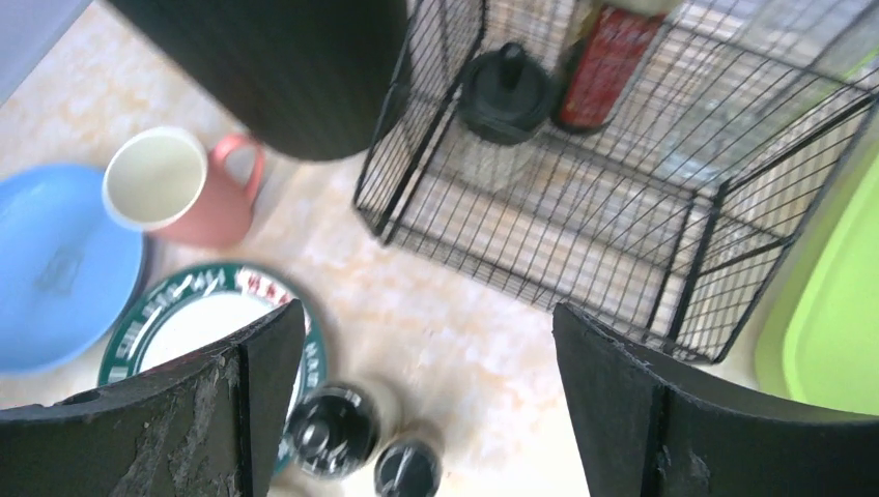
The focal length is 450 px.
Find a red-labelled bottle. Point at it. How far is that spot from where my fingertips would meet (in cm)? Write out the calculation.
Where the fingertips would meet: pixel (427, 313), depth ≈ 14.9 cm
Red-labelled bottle: pixel (606, 62), depth ≈ 29.4 cm
Ahead = object depth - fingertip depth = 29.4 - 14.9 = 14.5 cm
Right of the fingertips ≈ 11.4 cm
Down from the fingertips ≈ -14.5 cm
Total distance = √(ahead² + right² + down²) = √(14.5² + 11.4² + (-14.5)²) = 23.5 cm
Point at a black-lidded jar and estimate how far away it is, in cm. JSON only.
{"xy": [505, 93], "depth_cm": 28.9}
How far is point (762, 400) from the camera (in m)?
0.075
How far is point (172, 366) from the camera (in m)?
0.092
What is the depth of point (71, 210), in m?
0.440
